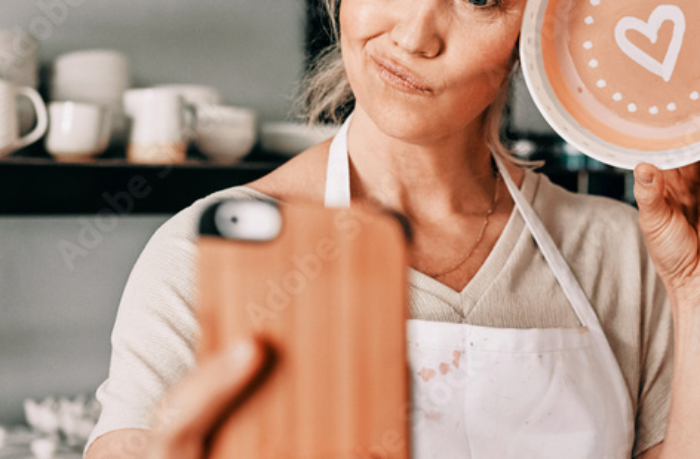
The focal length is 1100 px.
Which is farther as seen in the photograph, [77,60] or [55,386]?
[55,386]

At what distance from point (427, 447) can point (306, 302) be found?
55 centimetres

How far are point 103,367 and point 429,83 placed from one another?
50.0 inches

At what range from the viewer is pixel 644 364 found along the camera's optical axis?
115 cm

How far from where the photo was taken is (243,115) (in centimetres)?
174

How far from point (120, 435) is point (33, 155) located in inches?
36.2

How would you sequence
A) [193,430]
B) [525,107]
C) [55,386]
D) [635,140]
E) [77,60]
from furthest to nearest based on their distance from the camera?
[525,107], [55,386], [77,60], [635,140], [193,430]

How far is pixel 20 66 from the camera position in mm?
1669

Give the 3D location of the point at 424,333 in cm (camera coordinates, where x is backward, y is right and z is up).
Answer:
(-103, 7, -10)

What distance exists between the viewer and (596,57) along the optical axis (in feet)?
3.25

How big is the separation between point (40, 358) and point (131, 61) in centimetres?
56

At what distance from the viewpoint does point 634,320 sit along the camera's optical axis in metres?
1.14

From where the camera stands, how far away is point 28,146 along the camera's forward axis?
1644 millimetres

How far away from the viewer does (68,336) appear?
2.04 metres

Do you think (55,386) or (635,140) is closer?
(635,140)

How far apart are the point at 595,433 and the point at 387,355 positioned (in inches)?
23.9

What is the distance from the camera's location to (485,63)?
98 centimetres

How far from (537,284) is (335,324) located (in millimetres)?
616

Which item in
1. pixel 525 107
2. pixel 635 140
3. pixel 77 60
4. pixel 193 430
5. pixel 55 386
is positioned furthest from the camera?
pixel 525 107

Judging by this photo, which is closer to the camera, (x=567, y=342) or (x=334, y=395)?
(x=334, y=395)

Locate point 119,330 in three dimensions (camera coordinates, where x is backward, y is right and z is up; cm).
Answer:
(-90, -18, -8)

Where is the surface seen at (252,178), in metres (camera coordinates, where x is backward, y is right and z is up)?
(-1.70, -0.15, 0.08)

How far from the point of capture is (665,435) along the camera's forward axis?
1097mm
